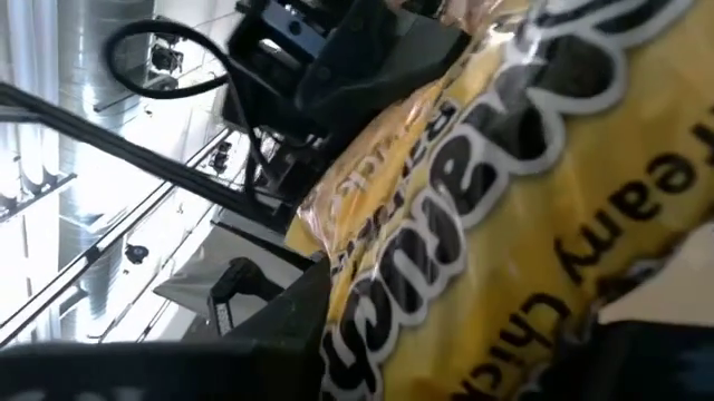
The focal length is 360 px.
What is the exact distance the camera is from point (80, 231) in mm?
3464

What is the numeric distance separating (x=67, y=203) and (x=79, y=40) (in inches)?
56.97

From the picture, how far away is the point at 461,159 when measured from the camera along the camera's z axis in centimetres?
5.3

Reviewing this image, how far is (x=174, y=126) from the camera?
3.71 metres

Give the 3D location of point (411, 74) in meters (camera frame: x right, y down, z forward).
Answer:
(0.019, -0.046, 0.132)

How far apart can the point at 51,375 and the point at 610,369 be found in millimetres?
59

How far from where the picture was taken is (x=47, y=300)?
3205 mm

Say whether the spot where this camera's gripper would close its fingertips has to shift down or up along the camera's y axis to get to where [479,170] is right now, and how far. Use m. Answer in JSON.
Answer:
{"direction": "up", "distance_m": 0.023}

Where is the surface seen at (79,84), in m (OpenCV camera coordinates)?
(-2.215, -0.932, 2.859)

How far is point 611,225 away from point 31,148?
12.517 feet

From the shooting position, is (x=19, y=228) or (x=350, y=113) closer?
(x=350, y=113)

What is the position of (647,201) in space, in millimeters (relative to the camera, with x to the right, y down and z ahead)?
(38, 0, 47)

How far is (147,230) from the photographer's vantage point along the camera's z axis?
3.91 metres

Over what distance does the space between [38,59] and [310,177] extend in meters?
3.29

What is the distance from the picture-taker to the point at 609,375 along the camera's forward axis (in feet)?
0.14

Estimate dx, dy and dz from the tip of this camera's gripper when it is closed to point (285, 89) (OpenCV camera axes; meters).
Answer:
(-0.046, -0.072, 0.065)

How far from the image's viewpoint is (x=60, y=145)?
9.781 feet

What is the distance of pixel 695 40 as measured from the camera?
0.144ft

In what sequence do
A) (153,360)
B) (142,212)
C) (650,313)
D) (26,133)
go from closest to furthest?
(153,360) < (650,313) < (26,133) < (142,212)

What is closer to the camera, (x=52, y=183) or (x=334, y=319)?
(x=334, y=319)

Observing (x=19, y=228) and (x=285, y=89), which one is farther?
(x=19, y=228)

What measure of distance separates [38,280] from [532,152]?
4.41 m

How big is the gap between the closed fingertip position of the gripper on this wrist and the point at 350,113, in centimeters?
7.9

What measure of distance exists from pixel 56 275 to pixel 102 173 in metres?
1.05

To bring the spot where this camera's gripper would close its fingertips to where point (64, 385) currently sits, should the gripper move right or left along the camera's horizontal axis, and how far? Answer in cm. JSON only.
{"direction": "left", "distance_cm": 4.1}

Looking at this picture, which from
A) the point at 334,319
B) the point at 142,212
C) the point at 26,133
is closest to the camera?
the point at 334,319

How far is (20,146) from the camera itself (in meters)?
2.75
